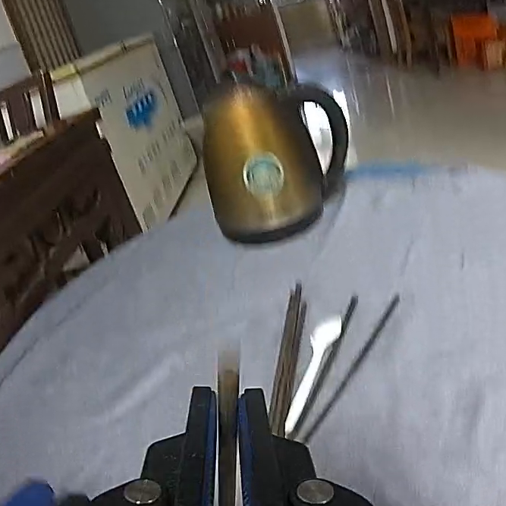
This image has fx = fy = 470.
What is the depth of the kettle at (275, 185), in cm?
61.7
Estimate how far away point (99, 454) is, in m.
0.40
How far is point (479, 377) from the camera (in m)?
0.34
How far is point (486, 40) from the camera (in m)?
3.06
